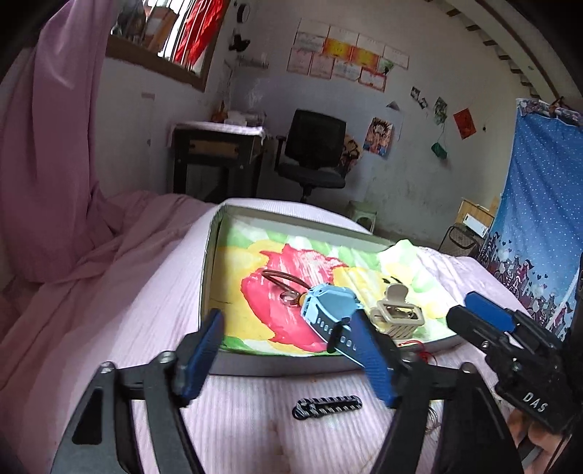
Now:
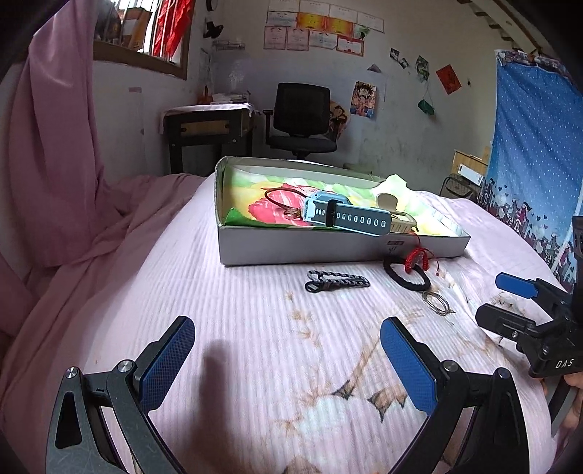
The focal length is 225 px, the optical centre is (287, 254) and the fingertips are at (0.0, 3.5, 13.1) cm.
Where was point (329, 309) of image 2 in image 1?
[314, 443]
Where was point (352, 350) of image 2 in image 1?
out of view
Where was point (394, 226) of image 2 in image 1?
[400, 328]
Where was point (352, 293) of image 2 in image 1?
[341, 420]
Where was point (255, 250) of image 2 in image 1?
[242, 366]
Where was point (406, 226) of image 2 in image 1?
[412, 326]
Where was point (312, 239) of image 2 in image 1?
[308, 361]
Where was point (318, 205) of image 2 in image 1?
[321, 314]
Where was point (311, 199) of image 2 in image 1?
[314, 298]
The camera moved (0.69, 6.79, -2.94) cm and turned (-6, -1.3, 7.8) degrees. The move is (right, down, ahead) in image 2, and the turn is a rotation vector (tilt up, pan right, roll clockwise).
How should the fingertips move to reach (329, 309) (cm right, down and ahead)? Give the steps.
In image 1: (314, 443)
Lens distortion: too large to triangulate
Estimated depth ≈ 14.5 cm
Right of the camera ≈ 2.8 cm
Down from the camera ≈ 3.7 cm
From the fingertips = (right, down, depth) - fingertips = (2.8, 3.7, 14.5) - (0.0, 3.5, 13.1) = (2.8, 0.2, 1.4) cm
Would closing now pinch that exact spot? maybe
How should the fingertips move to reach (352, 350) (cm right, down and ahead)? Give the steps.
In image 1: out of view, so can't triangulate
Estimated depth ≈ 11.7 cm
Right of the camera ≈ 3.7 cm
Down from the camera ≈ 5.5 cm
From the fingertips = (right, down, depth) - fingertips = (3.7, 5.5, 11.7) - (0.0, 3.5, 13.1) = (3.7, 2.0, -1.4) cm
Would closing now pinch that exact spot? maybe
